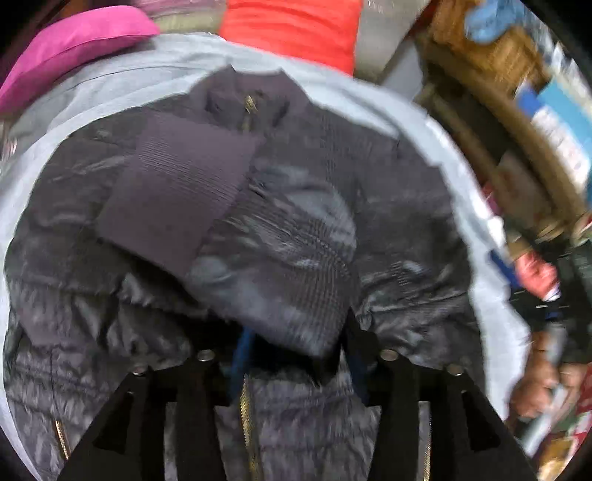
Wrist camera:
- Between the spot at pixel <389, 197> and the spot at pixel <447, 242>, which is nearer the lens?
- the spot at pixel <447, 242>
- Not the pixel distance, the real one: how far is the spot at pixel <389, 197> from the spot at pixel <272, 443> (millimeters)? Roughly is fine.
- about 243 mm
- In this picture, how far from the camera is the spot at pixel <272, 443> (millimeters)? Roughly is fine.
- about 104 mm
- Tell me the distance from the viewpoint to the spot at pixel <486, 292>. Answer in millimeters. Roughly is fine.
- about 252 mm
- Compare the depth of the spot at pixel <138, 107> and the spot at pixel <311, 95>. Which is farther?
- the spot at pixel <311, 95>
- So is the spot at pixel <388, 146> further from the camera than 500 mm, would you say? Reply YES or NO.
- NO
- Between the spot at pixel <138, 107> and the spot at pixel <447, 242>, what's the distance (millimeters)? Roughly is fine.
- about 410 mm
